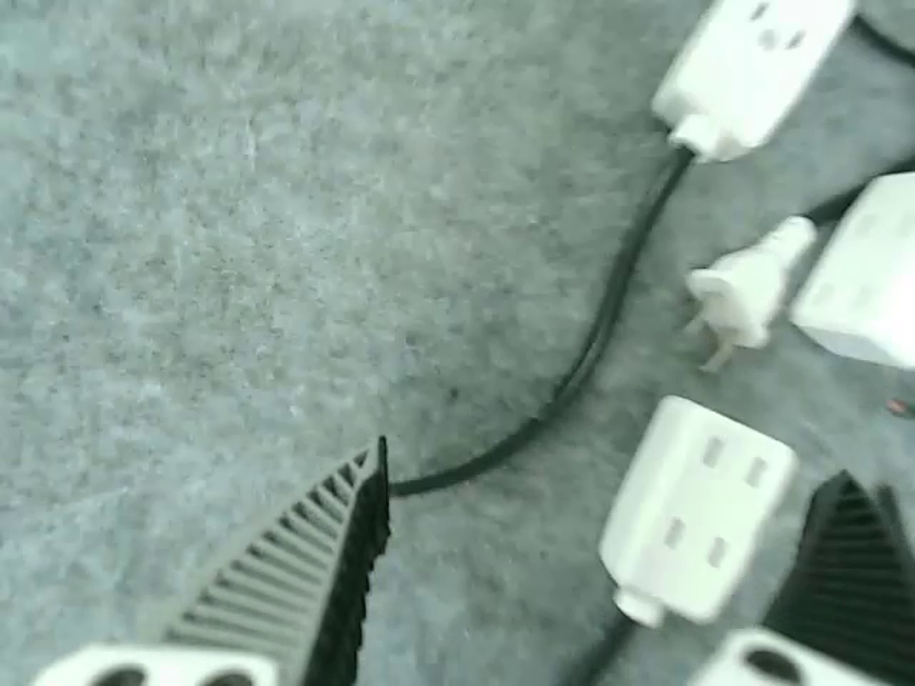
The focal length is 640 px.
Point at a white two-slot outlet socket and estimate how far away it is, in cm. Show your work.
Position in the image: (696, 508)
Edges: (640, 623), (734, 421)
Size in pixels = sqrt((734 - 640)**2 + (623 - 421)**2) = 223 px
Actual size ~ 5.6 cm
Depth = focal length * actual size / size in pixels = 640 * 5.6 / 223 = 16.1 cm
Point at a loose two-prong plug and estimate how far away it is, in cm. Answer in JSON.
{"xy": [744, 293], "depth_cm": 16.7}
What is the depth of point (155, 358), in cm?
15.9
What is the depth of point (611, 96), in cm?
17.8
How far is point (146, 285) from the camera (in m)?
0.16
